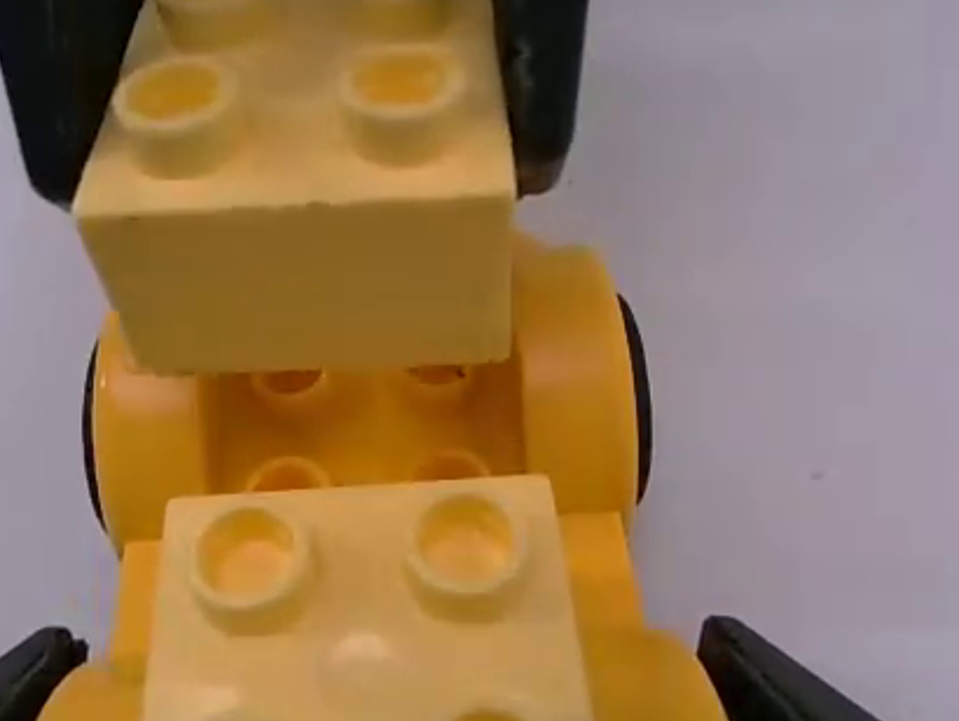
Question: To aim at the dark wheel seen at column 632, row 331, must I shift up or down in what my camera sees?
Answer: Looks like up.

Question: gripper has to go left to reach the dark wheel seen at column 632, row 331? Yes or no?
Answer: no

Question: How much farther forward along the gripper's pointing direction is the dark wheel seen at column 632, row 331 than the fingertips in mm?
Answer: Roughly 24 mm.

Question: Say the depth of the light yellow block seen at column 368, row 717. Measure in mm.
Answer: 64 mm.

